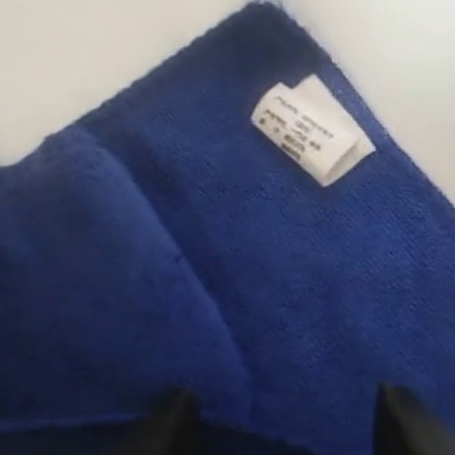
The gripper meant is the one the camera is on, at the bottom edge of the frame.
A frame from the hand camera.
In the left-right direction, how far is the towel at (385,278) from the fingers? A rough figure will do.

About 2 centimetres to the right.

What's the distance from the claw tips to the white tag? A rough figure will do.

That's about 7 centimetres.

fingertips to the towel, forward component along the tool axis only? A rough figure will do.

Approximately 3 centimetres.

